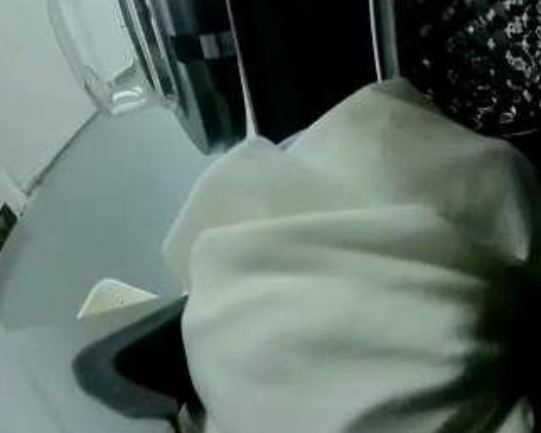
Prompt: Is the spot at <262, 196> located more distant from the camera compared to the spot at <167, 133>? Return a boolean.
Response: False

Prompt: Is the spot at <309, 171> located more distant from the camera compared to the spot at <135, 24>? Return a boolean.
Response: False

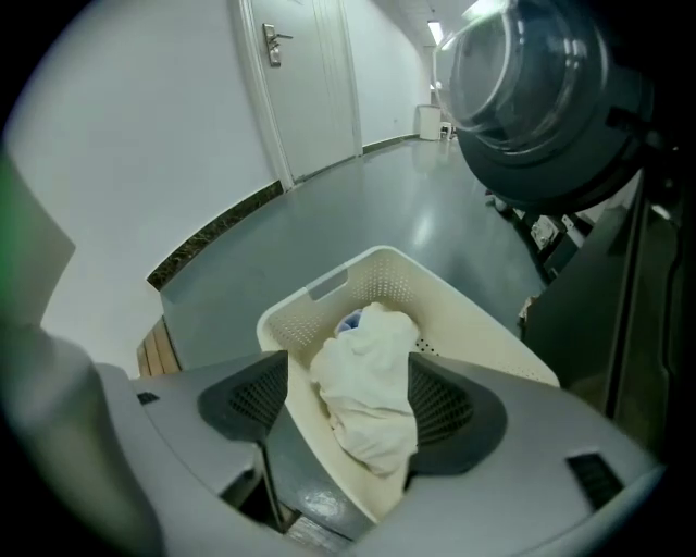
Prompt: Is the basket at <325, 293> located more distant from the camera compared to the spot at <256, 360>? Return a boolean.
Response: True

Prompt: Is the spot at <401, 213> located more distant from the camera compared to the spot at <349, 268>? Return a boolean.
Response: True

